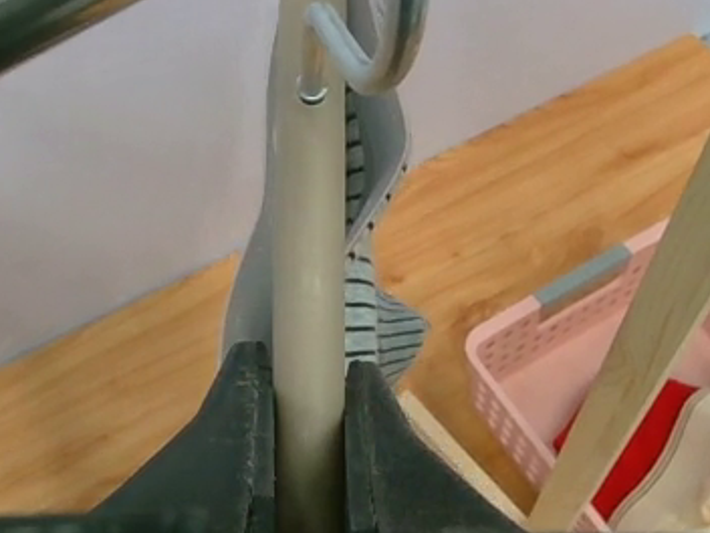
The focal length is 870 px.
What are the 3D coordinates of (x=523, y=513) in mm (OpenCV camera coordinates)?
(113, 166, 588)

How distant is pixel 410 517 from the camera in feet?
0.271

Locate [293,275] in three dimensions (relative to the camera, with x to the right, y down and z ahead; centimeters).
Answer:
(-0.9, 0.1, 11.9)

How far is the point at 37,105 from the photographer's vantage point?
49.8 cm

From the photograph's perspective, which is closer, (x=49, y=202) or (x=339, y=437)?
(x=339, y=437)

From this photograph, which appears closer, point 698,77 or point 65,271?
point 65,271

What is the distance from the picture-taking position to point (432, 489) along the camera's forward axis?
90 mm

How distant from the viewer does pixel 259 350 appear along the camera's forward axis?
130mm

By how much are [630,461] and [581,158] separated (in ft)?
0.958

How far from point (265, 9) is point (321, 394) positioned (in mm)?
458

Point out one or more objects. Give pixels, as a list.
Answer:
- hanger [311, 219]

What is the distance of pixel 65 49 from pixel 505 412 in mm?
346

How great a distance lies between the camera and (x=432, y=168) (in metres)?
0.759

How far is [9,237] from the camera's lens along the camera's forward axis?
0.563 meters

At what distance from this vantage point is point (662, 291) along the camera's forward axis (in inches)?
11.75

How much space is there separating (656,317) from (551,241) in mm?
412

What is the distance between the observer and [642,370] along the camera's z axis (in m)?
0.338

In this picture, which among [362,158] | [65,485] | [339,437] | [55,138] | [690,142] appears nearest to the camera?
[339,437]
